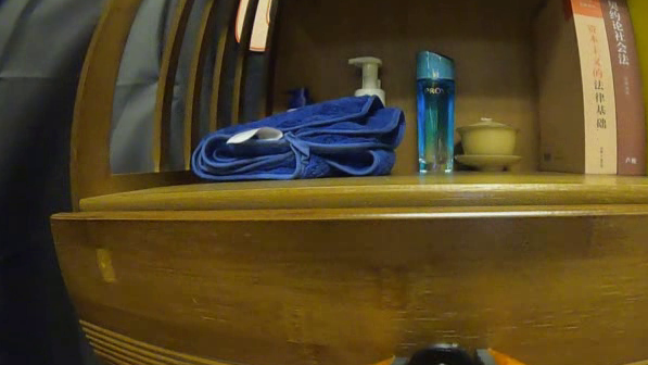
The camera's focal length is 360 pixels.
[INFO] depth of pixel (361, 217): 165 millimeters.
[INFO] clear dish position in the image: No clear dish visible.
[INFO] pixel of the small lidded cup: (486, 142)
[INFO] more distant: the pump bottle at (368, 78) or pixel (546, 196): The pump bottle at (368, 78).
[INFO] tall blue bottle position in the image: (435, 112)
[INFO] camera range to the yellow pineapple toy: Not visible.
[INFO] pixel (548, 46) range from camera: 374 millimeters.
